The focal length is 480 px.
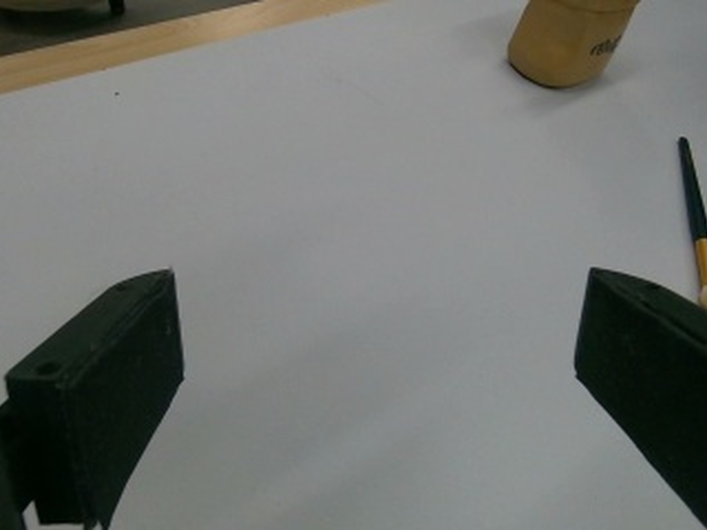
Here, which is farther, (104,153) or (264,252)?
(104,153)

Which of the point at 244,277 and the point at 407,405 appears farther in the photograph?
the point at 244,277

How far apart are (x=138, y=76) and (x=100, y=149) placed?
0.09 meters

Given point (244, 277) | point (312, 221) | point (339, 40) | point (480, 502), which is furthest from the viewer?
point (339, 40)

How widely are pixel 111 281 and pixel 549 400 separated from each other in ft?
0.72

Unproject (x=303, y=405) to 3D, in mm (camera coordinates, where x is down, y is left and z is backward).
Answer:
(62, 22, -209)

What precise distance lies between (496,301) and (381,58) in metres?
0.24

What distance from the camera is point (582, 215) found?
0.980ft

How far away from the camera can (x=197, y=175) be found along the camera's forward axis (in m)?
0.29

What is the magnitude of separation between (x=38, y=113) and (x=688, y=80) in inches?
19.98

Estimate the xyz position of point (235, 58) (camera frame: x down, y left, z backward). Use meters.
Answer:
(-0.165, 0.095, -0.379)

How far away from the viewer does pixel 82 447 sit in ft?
0.21

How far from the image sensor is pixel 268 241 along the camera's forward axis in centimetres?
26.6

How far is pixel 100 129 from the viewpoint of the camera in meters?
0.31

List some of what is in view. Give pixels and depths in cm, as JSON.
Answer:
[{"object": "brush", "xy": [697, 217], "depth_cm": 29.8}]

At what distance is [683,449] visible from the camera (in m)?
0.07

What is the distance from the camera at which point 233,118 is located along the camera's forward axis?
0.33 metres

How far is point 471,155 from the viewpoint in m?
0.33
